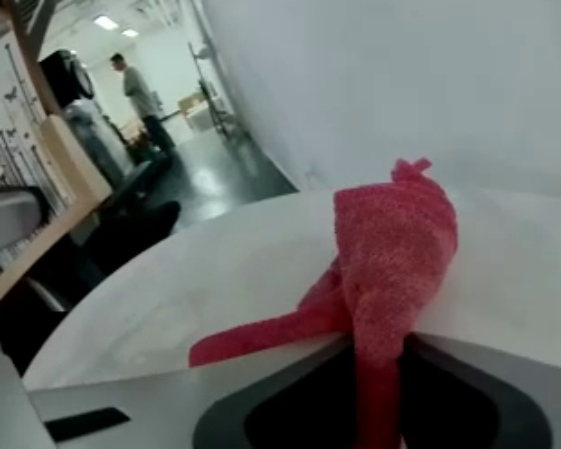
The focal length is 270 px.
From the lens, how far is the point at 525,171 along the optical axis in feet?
0.555

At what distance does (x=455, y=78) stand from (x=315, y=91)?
1.278 feet

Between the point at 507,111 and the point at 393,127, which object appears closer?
the point at 507,111

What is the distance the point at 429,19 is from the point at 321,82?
328mm

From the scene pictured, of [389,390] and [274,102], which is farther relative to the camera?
[274,102]

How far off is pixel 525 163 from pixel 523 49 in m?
0.101

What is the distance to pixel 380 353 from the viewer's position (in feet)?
0.290

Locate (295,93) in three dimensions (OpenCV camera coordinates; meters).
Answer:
(0.024, -0.338, 0.676)

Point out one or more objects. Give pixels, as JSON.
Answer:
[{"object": "red cloth", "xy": [393, 243]}]

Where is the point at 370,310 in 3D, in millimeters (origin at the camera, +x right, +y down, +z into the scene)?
(31, 32, 95)

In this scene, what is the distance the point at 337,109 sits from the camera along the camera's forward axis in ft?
1.601

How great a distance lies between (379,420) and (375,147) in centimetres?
41.0

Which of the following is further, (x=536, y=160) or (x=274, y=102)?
(x=274, y=102)

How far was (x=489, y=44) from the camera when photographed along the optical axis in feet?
0.471

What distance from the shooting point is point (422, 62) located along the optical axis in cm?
22.6

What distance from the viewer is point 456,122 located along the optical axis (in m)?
0.224

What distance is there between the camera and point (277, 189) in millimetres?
1709

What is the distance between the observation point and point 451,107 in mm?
220
